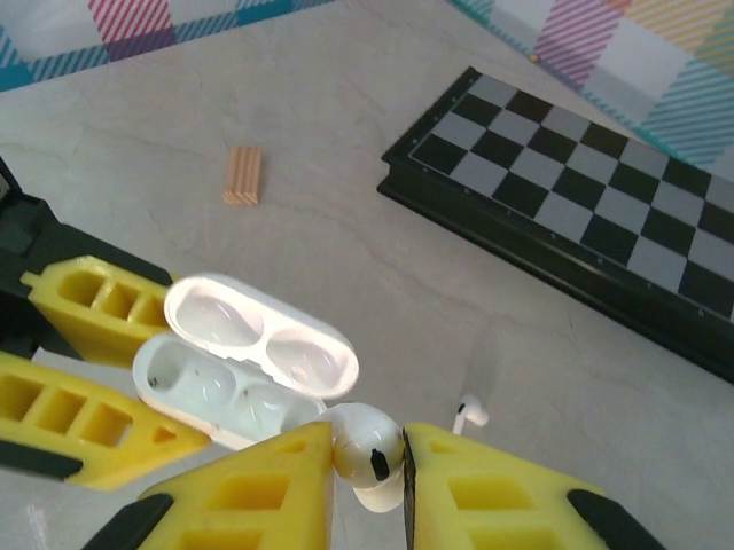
1. camera distance: pixel (290, 461) less than pixel (695, 304)? Answer yes or no.
yes
2. How far back is pixel (564, 346) relative to pixel (34, 461), as seen by the camera? Measure in cm. Roughly is fine. Number only.
24
3. Find the distance between pixel (82, 419) and the camera. Measure in cm. Roughly is fine. Number only.
12
4. Let me know the depth of pixel (482, 339). Measure in cm. Roughly is fine. Number only.
35
5. From the camera, how far is pixel (388, 173)? Measure in cm. Roughly is fine. Number only.
44
6. Work out how far pixel (564, 346) is from pixel (482, 339). Measure in cm. Roughly is fine. Number only.
7
